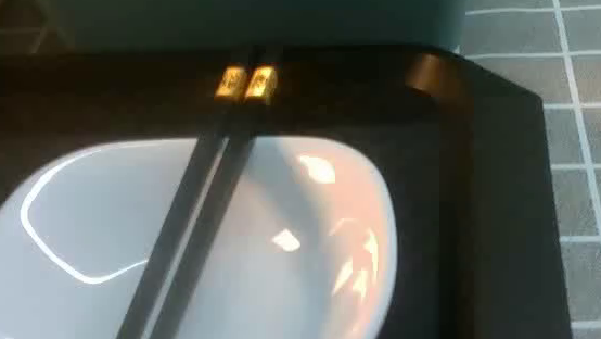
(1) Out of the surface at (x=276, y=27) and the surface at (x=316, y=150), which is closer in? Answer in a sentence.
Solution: Pretty sure it's the surface at (x=316, y=150).
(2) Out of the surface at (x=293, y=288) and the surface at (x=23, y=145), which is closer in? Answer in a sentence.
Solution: Pretty sure it's the surface at (x=293, y=288).
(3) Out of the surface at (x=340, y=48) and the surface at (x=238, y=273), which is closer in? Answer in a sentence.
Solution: Pretty sure it's the surface at (x=238, y=273).
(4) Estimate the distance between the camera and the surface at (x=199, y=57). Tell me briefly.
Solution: Approximately 431mm.
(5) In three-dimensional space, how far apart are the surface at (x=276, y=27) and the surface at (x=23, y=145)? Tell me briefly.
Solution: Just about 110mm.
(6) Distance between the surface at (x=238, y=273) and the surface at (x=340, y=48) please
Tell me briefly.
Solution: Roughly 132mm in a straight line.
